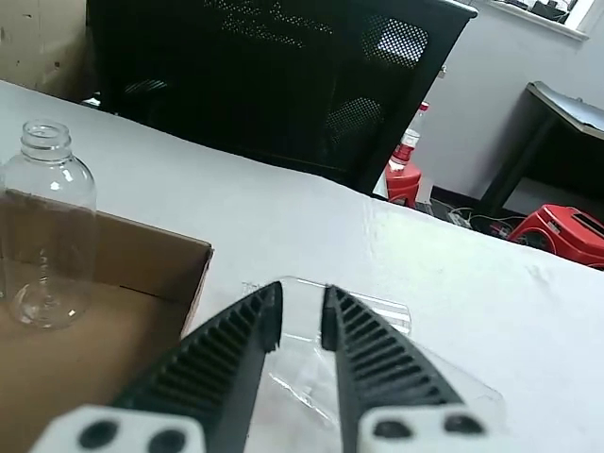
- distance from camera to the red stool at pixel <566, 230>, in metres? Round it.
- The camera is 1.63 m from the red stool at pixel <566, 230>.
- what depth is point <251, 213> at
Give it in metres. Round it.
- Point <251, 213> sits about 0.39 m away.
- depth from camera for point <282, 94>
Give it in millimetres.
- That's 572 mm.
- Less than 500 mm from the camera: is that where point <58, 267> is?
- yes
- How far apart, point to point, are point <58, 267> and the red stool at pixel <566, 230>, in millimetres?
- Around 1779 mm, point to point.
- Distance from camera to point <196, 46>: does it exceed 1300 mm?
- no
